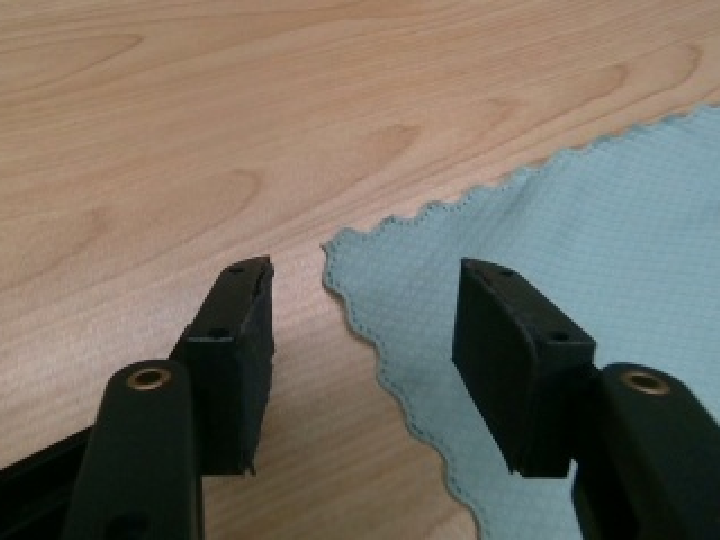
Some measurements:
distance from camera to pixel (300,43) (cm) ... 16.0
the cloth seen at (631,257) camera range (cm) ... 14.4
depth order pixel (502,336) vs pixel (91,320) - farther ... pixel (91,320)
estimated depth of pixel (343,39) (cm) ... 16.4
pixel (82,194) range from camera (cm) ... 12.5
